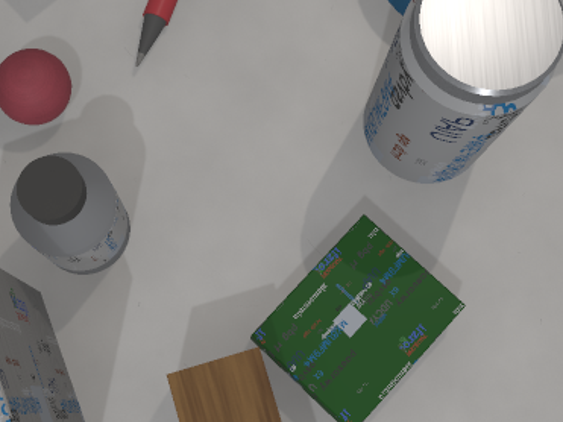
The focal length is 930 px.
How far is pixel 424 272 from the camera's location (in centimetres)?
49.3

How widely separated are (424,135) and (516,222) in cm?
11.1

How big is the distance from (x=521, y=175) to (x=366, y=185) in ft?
0.290

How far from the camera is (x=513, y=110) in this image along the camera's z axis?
406 mm

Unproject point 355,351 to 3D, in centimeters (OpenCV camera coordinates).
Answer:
(3.8, 7.2, 48.2)

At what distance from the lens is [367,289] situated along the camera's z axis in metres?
0.489

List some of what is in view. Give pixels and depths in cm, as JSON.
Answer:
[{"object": "box", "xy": [357, 324], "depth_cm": 48.5}]

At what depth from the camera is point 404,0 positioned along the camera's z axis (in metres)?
0.537

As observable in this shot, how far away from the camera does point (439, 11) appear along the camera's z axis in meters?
0.393

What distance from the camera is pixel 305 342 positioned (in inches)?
18.98

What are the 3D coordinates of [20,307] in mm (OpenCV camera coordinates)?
(-123, 45, 435)

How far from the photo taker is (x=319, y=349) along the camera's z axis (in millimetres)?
482

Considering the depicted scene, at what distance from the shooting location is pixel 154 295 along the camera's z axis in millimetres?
512
